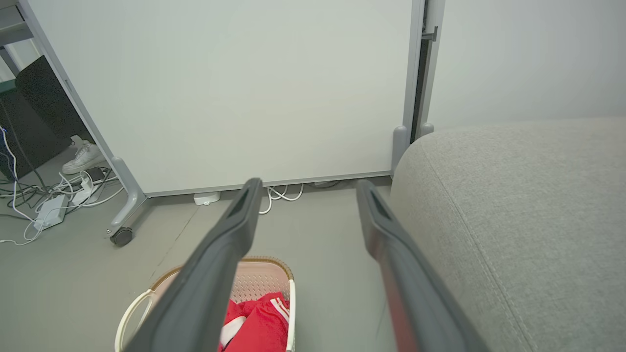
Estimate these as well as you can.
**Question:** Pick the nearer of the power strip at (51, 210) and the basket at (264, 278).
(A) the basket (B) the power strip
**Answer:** A

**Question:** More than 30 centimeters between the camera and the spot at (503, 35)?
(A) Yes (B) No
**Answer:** A

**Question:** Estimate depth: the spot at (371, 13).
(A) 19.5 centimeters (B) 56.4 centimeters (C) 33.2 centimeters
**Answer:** B

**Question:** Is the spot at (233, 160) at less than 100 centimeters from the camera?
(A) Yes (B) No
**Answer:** A

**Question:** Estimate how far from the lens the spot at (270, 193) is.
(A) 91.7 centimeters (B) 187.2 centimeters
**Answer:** A

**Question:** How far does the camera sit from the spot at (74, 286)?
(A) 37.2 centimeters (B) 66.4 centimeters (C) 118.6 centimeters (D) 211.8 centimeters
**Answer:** B

